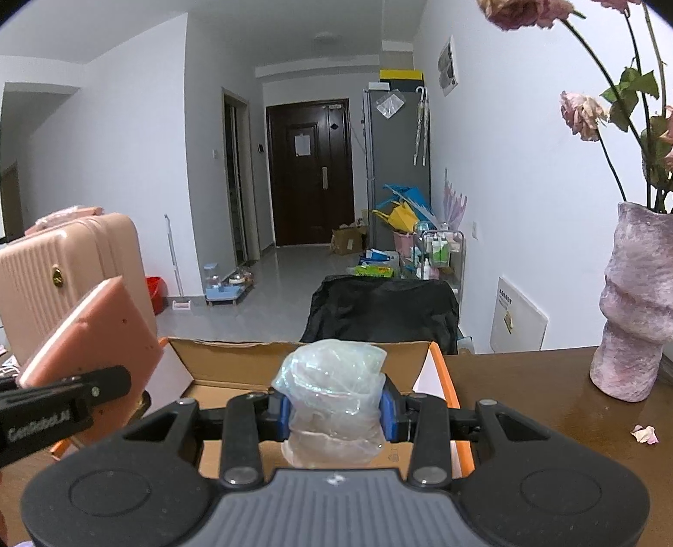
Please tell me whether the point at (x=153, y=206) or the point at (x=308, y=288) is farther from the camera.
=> the point at (x=308, y=288)
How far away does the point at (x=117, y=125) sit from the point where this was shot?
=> 2.22 metres
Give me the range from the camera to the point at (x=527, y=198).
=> 0.99 metres
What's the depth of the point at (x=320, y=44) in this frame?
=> 3.24 metres
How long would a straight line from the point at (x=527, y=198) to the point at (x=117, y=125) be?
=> 3.14 metres
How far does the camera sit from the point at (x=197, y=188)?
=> 2.55 metres
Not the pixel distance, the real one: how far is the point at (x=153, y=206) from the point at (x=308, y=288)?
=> 1.63 metres
